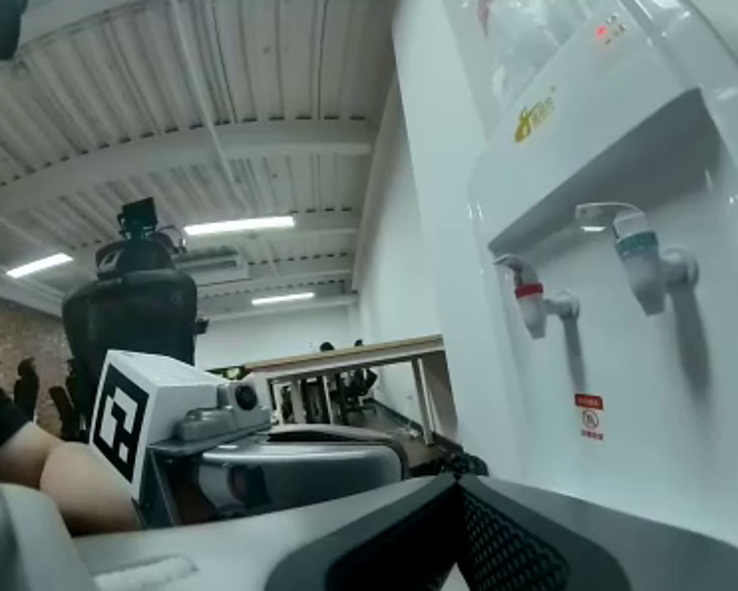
Operator: closer one? the point at [735, 203] / the point at [215, 140]
Robot: the point at [735, 203]
Operator: is the point at [605, 355] nearer to camera compared to the point at [380, 243]
Robot: yes
Operator: Q: distance between the point at [341, 325] and the point at [325, 259]? Round it.
Robot: approximately 1.2 meters
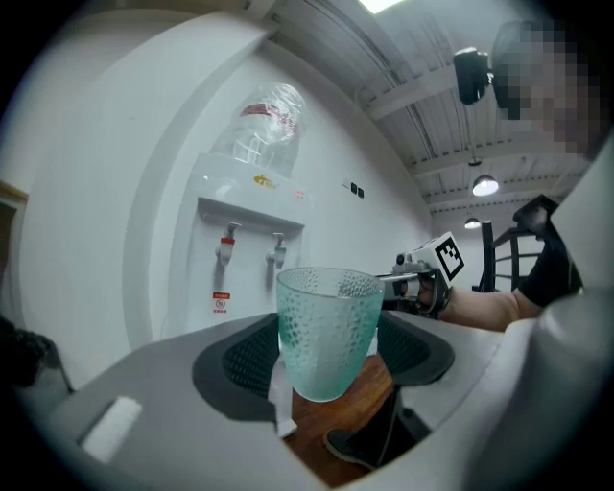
Operator: closer one? the point at [208, 285] / the point at [301, 182]
Robot: the point at [208, 285]
Operator: is the point at [244, 363] nearer to camera compared to the point at [359, 162]
Robot: yes
Operator: Q: distance between the point at [204, 277] and the point at [301, 182]? Round it.
Robot: approximately 0.8 meters
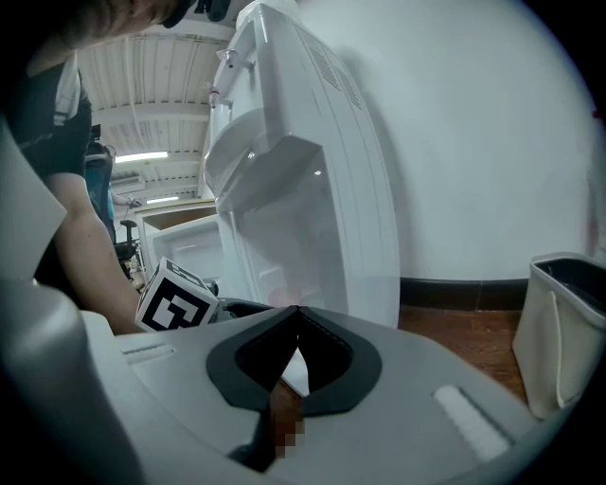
Operator: closer one? the point at [363, 280] / the point at [263, 117]
Robot: the point at [263, 117]
Operator: is the point at [256, 332] nearer to camera compared to the point at [406, 285]
Robot: yes
